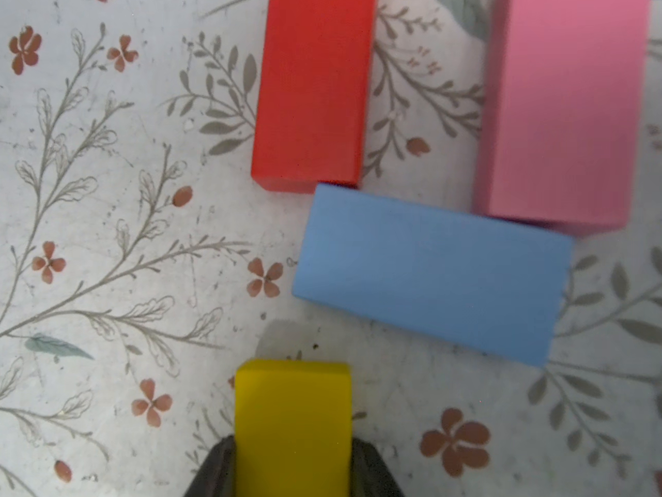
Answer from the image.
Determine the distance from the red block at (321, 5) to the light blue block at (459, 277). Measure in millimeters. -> 75 mm
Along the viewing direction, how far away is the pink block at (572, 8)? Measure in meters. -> 0.079 m
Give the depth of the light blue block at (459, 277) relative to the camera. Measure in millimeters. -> 81 mm
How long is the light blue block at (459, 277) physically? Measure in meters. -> 0.060 m
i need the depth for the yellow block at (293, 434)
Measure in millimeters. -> 84 mm
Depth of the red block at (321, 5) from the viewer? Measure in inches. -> 3.6 in
